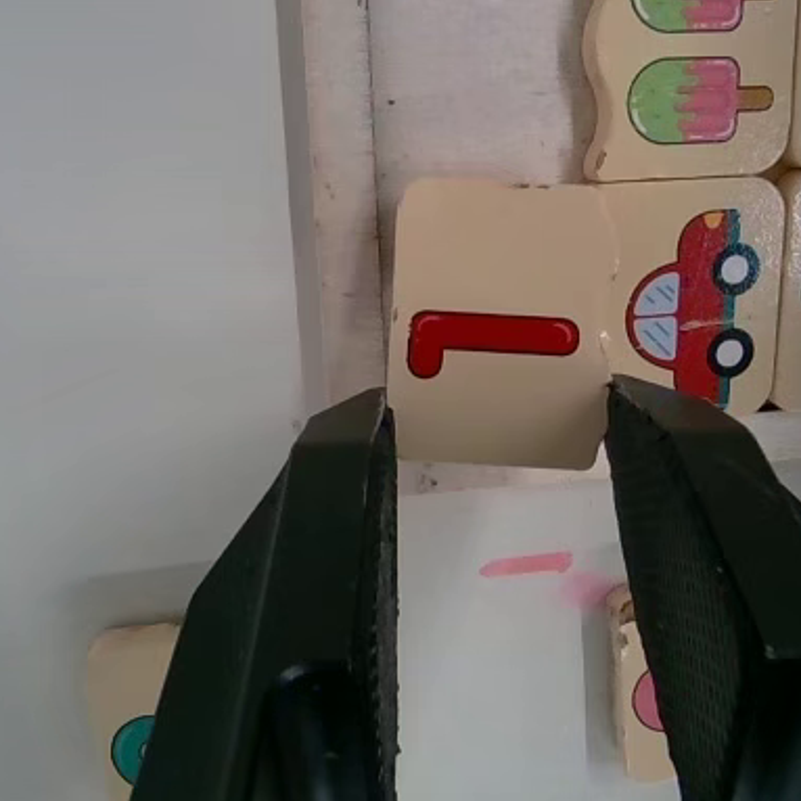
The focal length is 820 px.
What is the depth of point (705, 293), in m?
0.115
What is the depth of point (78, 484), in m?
0.112
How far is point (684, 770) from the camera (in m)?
0.075
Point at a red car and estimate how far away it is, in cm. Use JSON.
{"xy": [680, 308], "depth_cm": 11.5}
